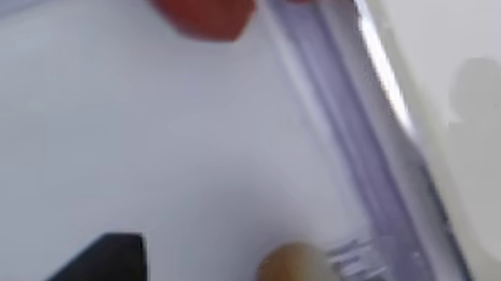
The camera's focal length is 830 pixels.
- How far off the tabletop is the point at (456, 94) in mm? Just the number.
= 0
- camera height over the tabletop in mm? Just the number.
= 230
